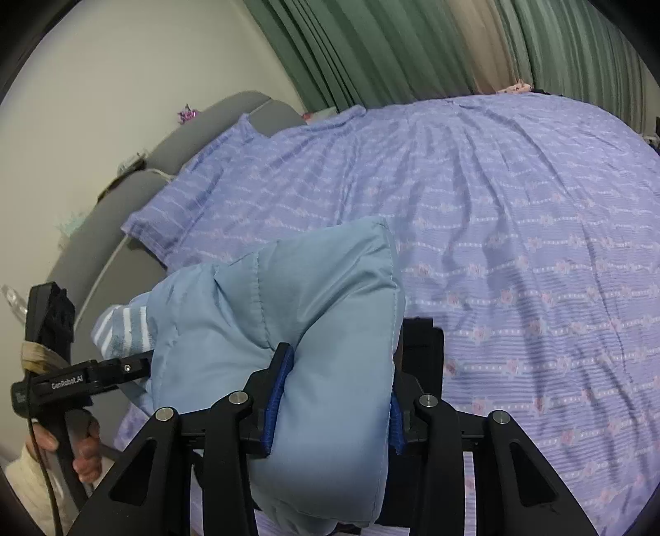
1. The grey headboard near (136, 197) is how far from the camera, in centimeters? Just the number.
62.1
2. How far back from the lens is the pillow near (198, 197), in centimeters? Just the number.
69.5
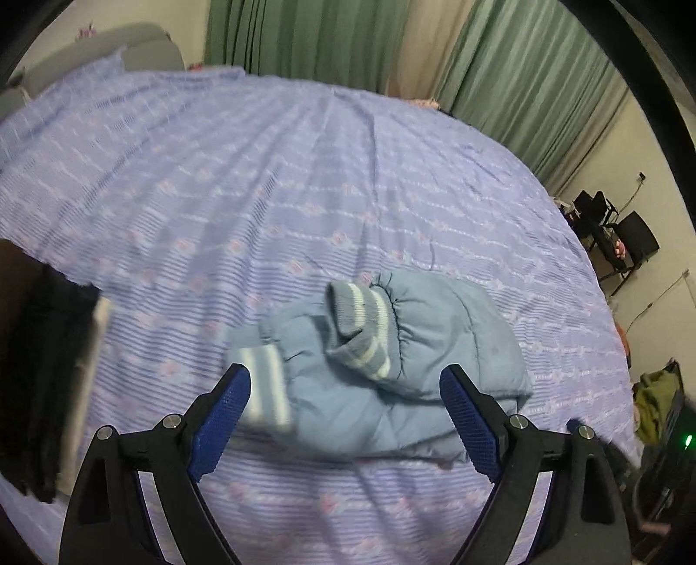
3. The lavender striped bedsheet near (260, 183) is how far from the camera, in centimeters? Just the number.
36.9
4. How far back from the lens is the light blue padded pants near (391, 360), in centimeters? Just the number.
16.4
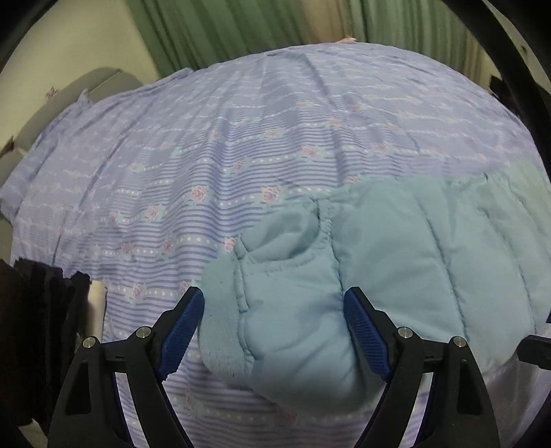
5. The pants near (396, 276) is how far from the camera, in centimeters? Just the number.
10.6
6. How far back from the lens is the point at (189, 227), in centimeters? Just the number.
20.3
